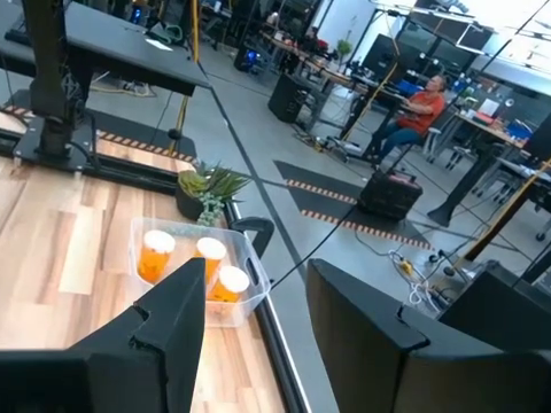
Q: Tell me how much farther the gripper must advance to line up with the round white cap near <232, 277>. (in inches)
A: 14.7 inches ahead.
